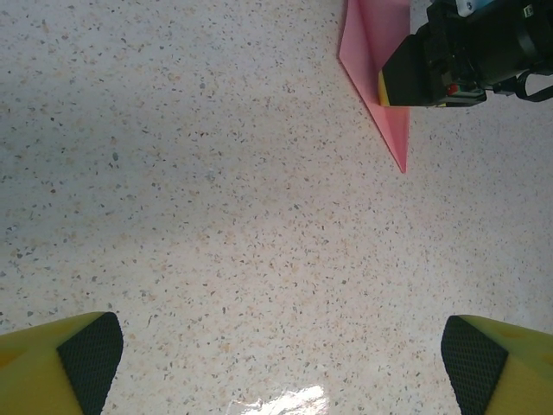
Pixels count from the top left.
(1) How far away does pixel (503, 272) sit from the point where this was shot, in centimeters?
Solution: ~37.9 cm.
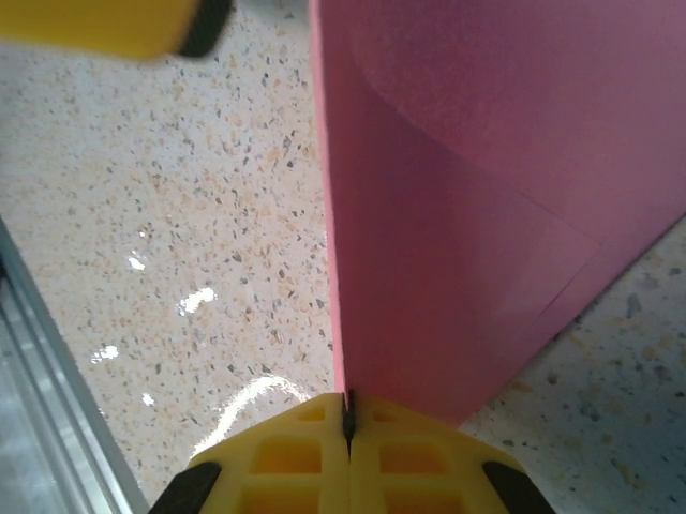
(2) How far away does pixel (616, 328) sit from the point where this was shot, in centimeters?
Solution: ~7.8 cm.
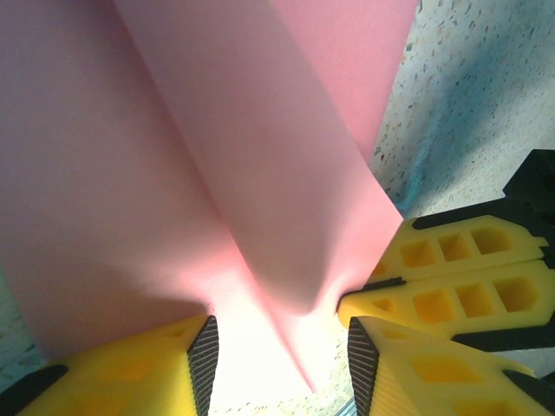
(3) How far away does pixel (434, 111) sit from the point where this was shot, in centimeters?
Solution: ~12.7 cm.
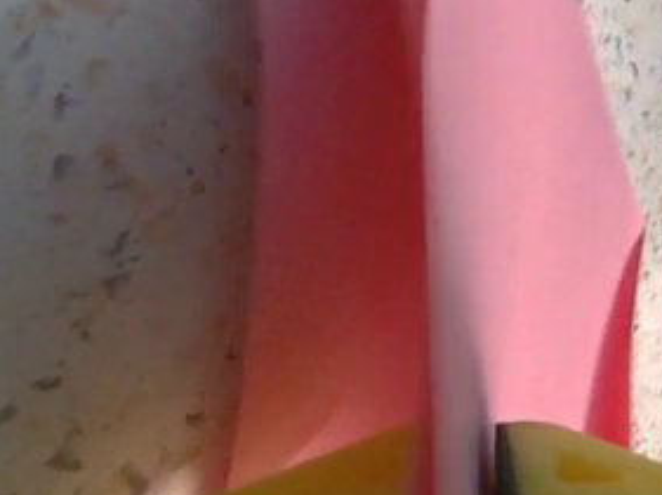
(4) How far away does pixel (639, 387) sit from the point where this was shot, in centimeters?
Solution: ~17.9 cm.
